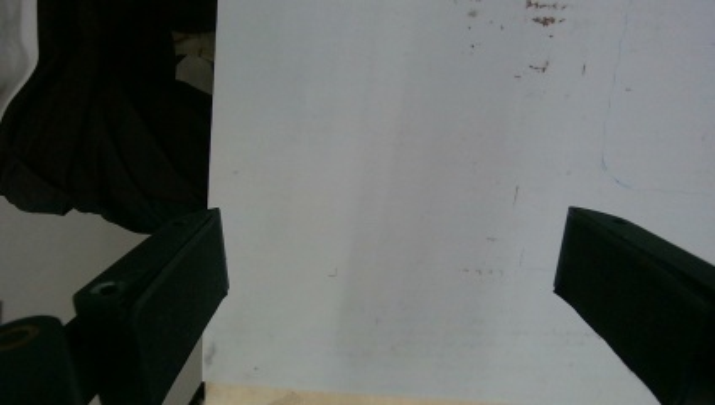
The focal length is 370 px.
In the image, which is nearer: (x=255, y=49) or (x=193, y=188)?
(x=255, y=49)

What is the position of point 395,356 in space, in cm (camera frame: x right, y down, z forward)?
(3.2, 12.8, 30.2)

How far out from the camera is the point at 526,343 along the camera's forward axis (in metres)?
0.305

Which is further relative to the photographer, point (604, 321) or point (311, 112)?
point (311, 112)

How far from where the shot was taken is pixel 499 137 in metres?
0.280

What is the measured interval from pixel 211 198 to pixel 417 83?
0.581 feet

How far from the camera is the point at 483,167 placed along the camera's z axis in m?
0.283

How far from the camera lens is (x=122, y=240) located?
2.910 ft

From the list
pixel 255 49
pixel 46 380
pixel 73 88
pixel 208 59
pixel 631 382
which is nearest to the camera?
pixel 46 380

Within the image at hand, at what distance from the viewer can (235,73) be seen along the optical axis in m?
0.266

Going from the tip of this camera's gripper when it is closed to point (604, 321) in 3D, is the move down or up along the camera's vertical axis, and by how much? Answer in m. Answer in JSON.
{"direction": "down", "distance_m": 0.021}

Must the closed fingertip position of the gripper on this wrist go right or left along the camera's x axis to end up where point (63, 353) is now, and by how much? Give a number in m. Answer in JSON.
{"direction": "left", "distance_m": 0.051}

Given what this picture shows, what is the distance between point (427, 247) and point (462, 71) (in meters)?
0.136

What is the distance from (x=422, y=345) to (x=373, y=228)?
0.107m

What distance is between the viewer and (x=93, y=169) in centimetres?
37.9

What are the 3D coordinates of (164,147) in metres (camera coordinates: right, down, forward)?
(-0.208, -0.059, 0.395)

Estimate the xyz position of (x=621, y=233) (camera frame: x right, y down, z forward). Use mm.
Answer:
(59, 7, 81)

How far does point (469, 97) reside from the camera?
0.274 metres

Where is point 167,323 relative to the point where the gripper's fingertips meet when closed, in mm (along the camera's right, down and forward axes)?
(-44, 16, -44)

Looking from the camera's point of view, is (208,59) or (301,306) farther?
(208,59)

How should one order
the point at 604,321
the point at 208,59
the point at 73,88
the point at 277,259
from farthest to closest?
the point at 208,59 > the point at 73,88 > the point at 277,259 > the point at 604,321

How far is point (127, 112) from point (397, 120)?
29.8cm

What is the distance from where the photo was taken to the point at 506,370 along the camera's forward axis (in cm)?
30.8

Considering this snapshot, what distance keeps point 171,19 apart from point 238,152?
38.1 cm

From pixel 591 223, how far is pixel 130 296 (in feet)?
0.319

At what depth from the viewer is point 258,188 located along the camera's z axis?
0.278 metres

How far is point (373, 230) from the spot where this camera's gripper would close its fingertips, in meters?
0.174
